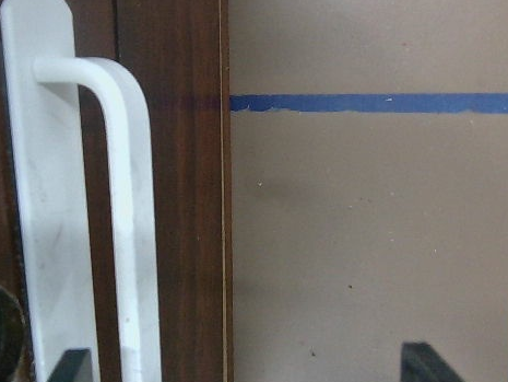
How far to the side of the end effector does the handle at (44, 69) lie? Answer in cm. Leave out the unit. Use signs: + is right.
-5.9
